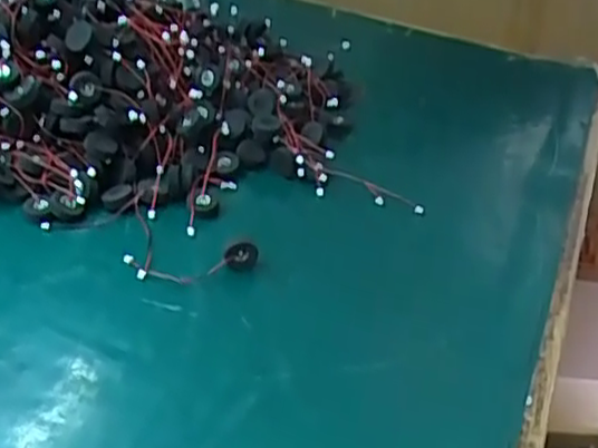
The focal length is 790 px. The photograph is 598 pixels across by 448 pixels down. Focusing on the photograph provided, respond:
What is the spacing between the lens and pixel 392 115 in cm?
65.1

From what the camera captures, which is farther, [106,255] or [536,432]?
[106,255]

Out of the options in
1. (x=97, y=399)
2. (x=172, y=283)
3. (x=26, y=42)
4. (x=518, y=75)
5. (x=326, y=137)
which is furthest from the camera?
(x=518, y=75)

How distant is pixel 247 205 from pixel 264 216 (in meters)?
0.020

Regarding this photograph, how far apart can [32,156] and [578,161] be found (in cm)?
40.0

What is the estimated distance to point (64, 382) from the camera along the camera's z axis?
15.98 inches

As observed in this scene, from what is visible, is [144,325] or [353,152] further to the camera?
[353,152]

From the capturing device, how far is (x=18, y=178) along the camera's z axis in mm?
517

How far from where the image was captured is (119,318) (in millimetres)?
442

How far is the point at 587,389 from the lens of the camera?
1120mm

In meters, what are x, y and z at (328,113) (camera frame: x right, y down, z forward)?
(0.023, -0.088, 0.627)

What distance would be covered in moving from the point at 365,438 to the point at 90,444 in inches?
5.29

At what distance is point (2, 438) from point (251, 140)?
0.276 m

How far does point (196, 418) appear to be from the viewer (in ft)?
1.297

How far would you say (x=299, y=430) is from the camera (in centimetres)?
39.9

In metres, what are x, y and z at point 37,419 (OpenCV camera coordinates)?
(-0.127, 0.095, 0.387)

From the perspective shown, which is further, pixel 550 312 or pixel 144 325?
pixel 550 312

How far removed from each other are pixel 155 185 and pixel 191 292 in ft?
0.338

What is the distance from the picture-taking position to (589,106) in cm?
78.8

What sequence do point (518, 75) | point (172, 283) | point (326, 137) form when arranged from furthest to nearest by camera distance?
point (518, 75)
point (326, 137)
point (172, 283)

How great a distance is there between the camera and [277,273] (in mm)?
488

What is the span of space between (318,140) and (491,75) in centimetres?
28.4

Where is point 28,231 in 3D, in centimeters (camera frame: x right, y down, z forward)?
(-16.8, 0.5, 49.7)
